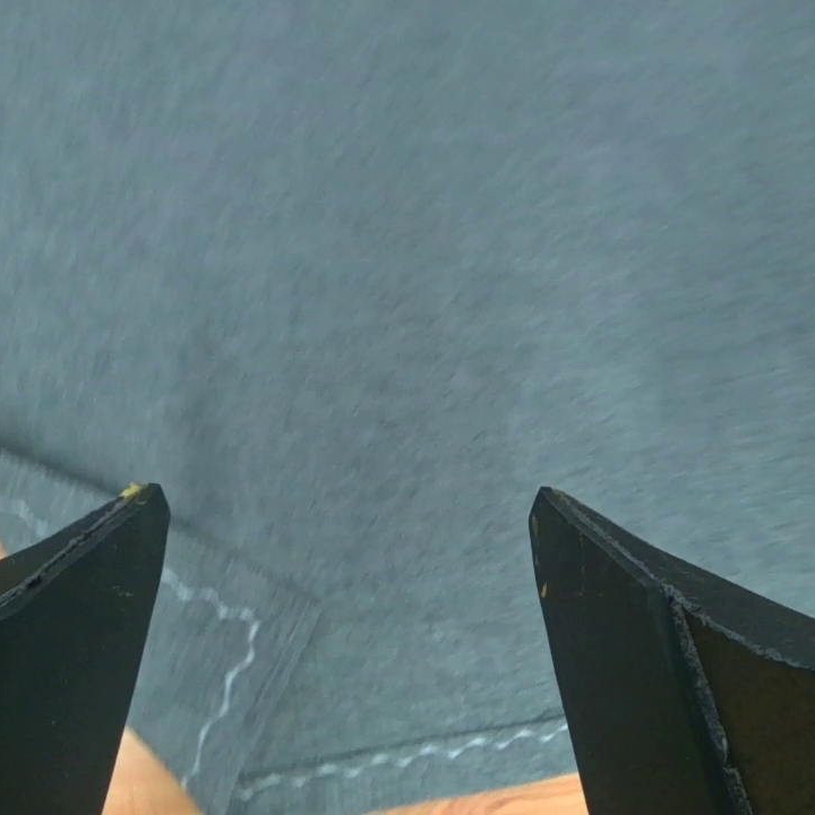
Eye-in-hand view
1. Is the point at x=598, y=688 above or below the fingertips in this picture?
Below.
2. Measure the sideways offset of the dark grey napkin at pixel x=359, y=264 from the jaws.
0.002 meters right.
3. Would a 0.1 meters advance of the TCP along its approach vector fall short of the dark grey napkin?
Yes.
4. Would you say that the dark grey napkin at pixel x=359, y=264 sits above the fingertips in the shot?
Yes.
